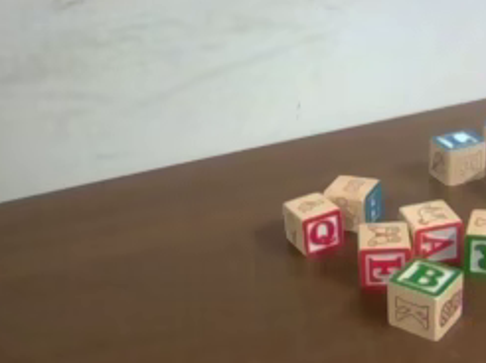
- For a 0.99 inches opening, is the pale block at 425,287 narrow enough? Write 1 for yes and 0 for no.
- 0
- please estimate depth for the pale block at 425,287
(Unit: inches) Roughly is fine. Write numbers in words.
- Fourteen inches.
